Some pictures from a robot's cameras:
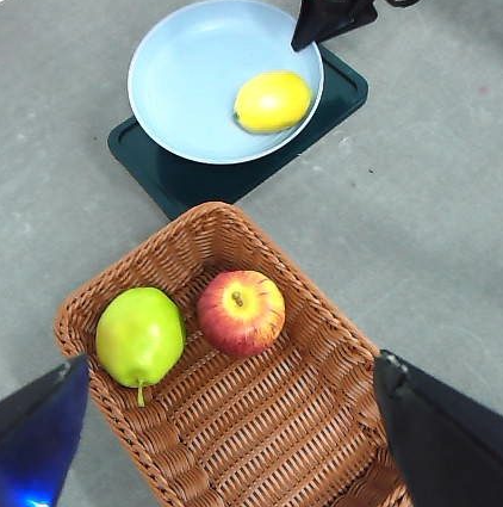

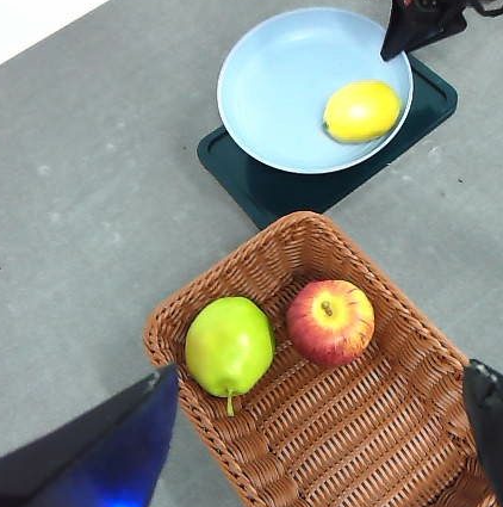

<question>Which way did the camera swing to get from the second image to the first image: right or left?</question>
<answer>right</answer>
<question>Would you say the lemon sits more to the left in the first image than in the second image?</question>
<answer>yes</answer>
